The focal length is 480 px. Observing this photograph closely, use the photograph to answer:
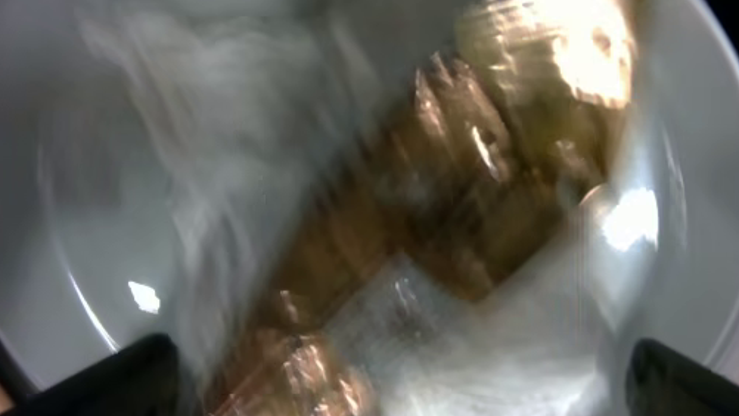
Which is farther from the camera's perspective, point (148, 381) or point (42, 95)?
point (42, 95)

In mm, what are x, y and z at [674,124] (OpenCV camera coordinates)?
(75, -20, 111)

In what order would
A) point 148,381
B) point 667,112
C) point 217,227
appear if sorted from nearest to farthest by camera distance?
point 148,381, point 667,112, point 217,227

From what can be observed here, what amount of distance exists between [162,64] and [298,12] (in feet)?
0.11

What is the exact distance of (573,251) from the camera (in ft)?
0.41

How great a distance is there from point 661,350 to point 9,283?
0.17 meters

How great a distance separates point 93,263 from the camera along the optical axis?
14.2 cm

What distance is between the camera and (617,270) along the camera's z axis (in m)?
0.13

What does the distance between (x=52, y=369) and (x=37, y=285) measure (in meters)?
0.03

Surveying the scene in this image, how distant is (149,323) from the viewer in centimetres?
14.7

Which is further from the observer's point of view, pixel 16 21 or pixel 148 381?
pixel 16 21

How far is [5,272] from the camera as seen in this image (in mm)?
144

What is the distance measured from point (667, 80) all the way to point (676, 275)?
55mm

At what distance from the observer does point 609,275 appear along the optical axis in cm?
12.8

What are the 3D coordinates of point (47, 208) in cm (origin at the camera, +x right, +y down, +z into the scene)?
(-8.8, 0.0, 13.7)

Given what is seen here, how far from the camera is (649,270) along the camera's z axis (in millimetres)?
127

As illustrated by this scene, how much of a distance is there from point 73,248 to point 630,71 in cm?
15.5

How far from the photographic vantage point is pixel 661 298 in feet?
0.43

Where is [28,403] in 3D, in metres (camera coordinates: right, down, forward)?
(-0.046, 0.027, 0.069)

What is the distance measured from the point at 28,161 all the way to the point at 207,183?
0.05 m

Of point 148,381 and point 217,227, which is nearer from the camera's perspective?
point 148,381

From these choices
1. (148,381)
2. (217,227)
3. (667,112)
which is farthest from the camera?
(217,227)

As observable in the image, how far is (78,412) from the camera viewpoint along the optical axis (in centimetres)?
7.1
